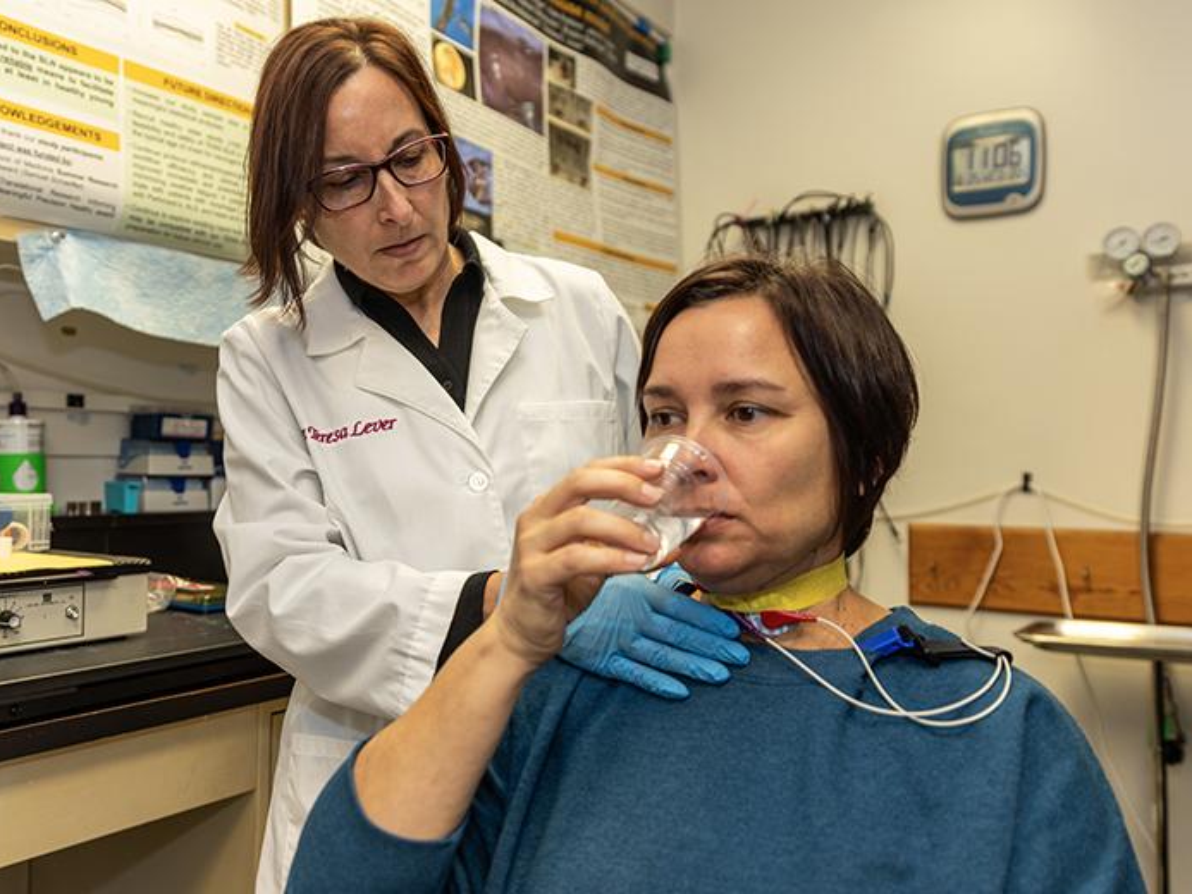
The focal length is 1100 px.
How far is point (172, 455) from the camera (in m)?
2.248
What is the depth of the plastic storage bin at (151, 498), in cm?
224.0
